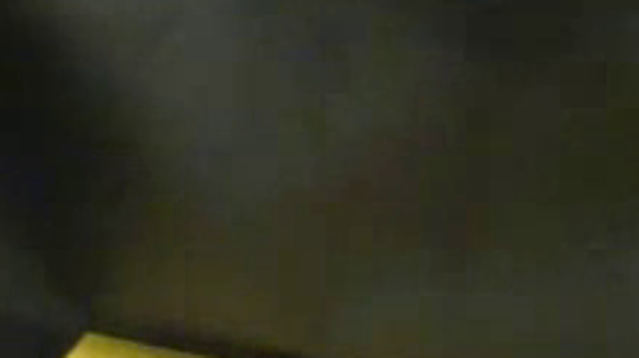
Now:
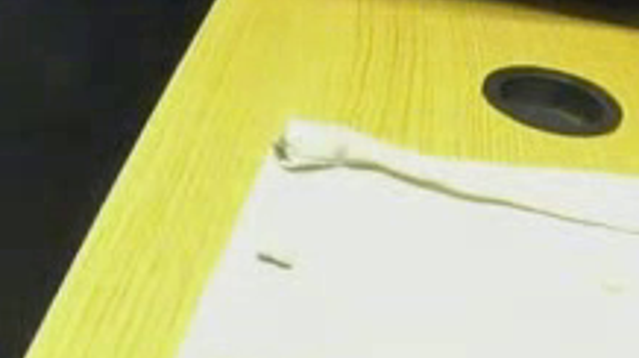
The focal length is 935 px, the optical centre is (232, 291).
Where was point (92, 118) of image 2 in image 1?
out of view
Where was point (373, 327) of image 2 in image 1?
out of view
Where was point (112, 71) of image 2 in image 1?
out of view
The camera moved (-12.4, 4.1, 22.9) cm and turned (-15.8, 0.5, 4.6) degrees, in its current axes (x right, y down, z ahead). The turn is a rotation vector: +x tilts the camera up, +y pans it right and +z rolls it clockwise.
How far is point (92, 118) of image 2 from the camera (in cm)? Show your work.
Match in image 1: out of view, so can't triangulate
Depth by eye ≈ 42.5 cm
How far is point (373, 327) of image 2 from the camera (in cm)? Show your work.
Match in image 1: out of view, so can't triangulate
Depth by eye ≈ 20.0 cm
